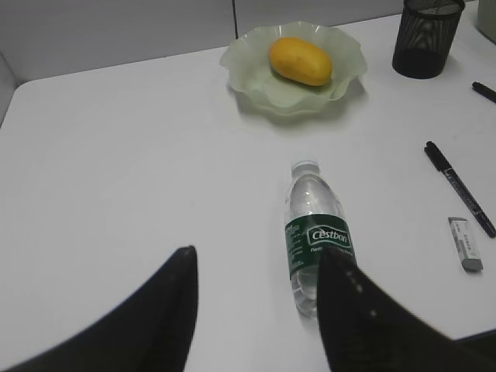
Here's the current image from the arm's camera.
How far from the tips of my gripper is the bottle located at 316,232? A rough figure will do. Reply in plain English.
About 233 millimeters straight-line.
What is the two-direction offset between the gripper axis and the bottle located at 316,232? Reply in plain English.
It's 58 millimeters to the right and 102 millimeters down in the gripper's frame.
